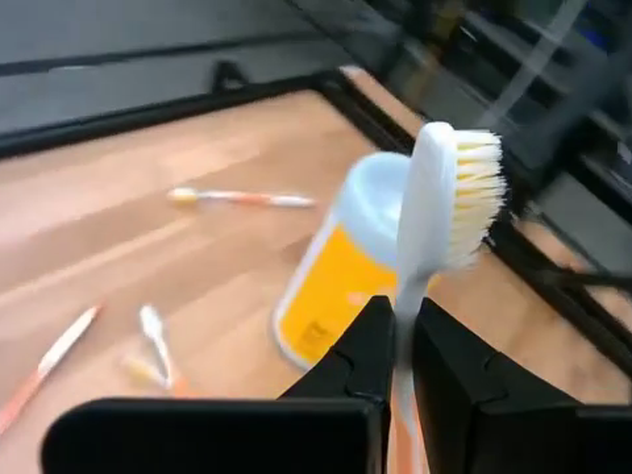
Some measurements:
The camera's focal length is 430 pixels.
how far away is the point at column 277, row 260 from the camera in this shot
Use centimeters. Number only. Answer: 50.9
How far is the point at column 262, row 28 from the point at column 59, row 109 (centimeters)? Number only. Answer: 144.5
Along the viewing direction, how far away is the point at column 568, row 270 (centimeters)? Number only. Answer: 60.3
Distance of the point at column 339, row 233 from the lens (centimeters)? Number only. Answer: 31.2
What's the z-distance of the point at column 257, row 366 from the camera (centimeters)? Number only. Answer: 41.9
